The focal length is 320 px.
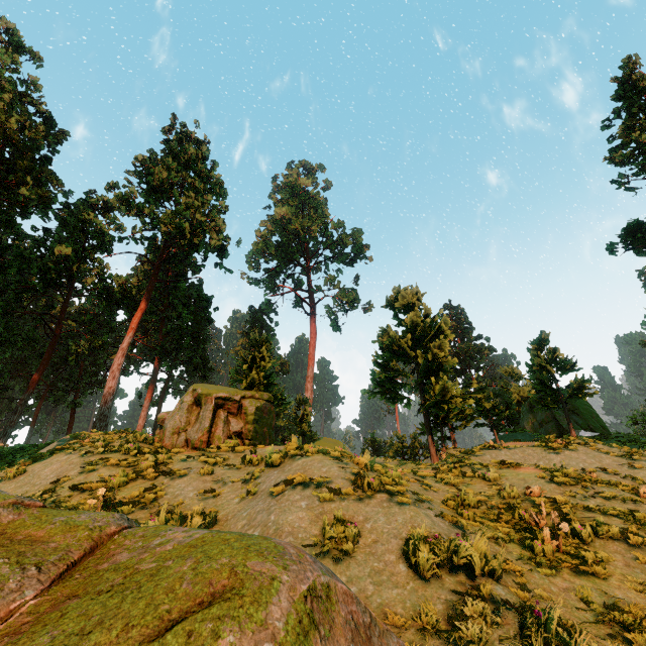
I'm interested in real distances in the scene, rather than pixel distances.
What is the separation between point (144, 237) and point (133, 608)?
2993 cm

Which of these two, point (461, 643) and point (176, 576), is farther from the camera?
point (461, 643)

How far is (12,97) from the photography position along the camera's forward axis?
84.9ft

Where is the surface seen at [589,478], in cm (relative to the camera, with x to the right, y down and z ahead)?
(814, 475, 984)

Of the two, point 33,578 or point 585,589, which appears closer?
point 33,578

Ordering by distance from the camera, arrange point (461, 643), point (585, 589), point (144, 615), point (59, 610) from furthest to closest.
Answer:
point (585, 589) > point (461, 643) > point (59, 610) > point (144, 615)

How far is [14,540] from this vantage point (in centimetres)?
246

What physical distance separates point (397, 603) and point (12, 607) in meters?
4.26

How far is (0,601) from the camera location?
1.89 meters

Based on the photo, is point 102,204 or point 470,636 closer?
point 470,636

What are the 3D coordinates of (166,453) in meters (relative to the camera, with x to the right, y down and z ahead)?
(-4.90, 4.08, 10.09)

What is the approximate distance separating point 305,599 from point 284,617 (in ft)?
0.63

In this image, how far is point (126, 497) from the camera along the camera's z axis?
7.95 m

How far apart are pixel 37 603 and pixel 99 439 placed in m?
12.5

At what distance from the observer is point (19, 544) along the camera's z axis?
2408 millimetres

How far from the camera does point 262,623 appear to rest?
1.61 m

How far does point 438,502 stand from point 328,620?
787 centimetres

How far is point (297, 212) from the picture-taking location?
58.9 metres

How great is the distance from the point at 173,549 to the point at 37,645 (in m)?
0.74

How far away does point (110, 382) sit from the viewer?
73.7 ft

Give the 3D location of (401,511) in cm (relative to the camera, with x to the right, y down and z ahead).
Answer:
(150, 361, 620)

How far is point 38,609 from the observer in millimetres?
1881

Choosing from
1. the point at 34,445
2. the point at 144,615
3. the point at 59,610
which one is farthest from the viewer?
the point at 34,445
